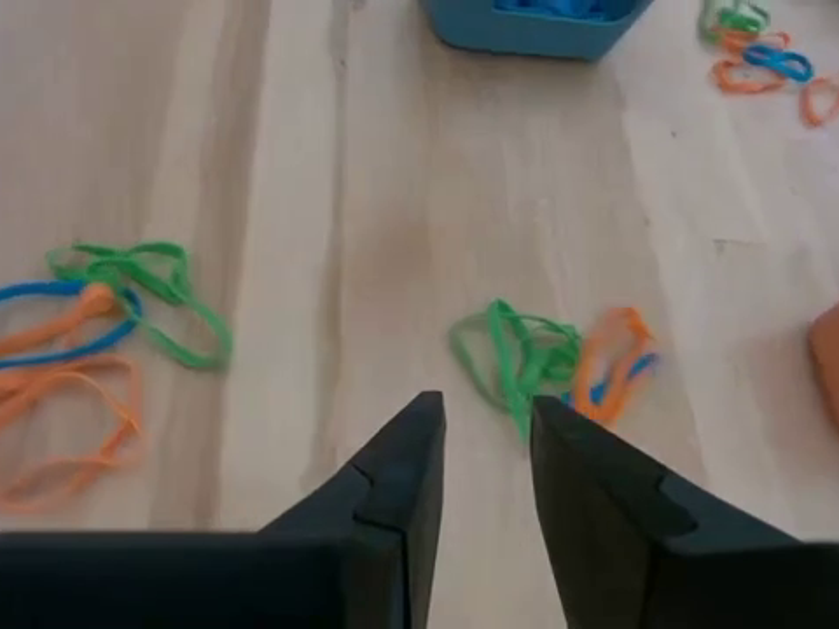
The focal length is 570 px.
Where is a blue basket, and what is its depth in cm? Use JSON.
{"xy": [568, 28], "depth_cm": 36.0}
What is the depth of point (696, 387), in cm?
30.7
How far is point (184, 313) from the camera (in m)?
0.252
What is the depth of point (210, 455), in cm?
23.0
